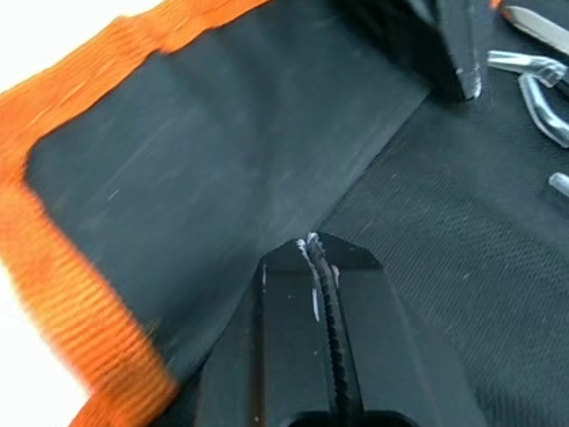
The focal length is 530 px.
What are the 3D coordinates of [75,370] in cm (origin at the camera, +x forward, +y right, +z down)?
(8.6, -3.4, 2.6)

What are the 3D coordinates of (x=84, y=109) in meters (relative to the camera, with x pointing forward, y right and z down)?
(0.107, -0.040, -0.021)

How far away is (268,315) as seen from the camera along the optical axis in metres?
0.067

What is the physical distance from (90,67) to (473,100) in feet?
0.288

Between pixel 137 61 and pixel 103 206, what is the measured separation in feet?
0.116

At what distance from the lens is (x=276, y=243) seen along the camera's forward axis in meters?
0.100

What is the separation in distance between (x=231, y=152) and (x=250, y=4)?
0.142 feet

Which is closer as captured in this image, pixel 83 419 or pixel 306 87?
pixel 83 419

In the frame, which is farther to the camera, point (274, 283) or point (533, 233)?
point (533, 233)

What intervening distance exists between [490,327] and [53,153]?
87 mm

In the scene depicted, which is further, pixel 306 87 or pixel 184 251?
pixel 306 87

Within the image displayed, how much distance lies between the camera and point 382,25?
128 mm

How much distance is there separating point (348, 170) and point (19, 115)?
0.065 metres

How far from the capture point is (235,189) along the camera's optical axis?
10.5cm

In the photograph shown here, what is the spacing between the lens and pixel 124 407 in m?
0.082

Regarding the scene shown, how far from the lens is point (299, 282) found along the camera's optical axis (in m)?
0.074

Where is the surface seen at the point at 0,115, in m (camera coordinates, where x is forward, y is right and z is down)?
(0.099, -0.053, -0.018)

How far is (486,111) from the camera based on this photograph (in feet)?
0.433

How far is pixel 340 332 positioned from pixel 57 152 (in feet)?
0.217

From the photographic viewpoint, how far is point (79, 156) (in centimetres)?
10.1

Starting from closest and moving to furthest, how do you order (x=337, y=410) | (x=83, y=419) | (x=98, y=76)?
1. (x=337, y=410)
2. (x=83, y=419)
3. (x=98, y=76)

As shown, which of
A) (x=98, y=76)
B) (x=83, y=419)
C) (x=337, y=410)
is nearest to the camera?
(x=337, y=410)

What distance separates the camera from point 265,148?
11.1 centimetres
